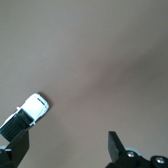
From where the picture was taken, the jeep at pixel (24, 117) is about 29.6 cm away.
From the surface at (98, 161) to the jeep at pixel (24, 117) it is 23.8 cm.
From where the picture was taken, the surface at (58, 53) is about 31.0 cm away.
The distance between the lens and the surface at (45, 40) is 30.4 cm.
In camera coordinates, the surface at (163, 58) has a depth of 30.8 cm.
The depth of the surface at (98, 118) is 34.6 cm.
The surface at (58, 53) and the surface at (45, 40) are 3.9 cm apart.
